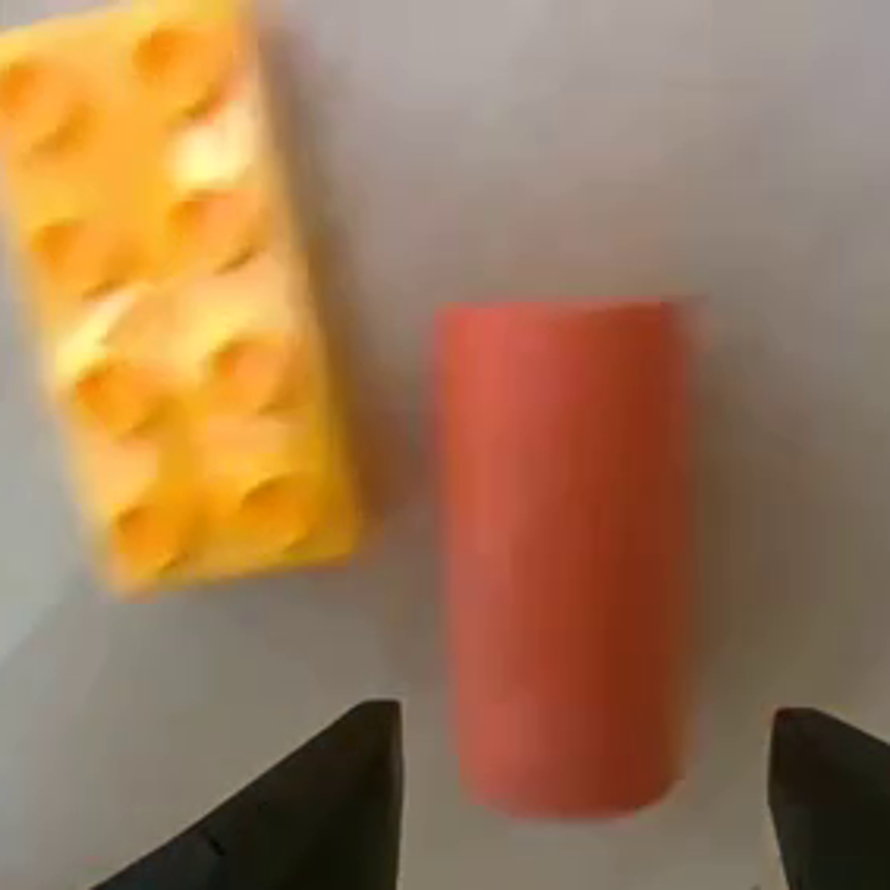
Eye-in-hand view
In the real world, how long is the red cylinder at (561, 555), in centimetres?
6.0
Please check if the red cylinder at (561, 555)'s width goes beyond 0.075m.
No
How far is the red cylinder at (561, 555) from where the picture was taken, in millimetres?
116
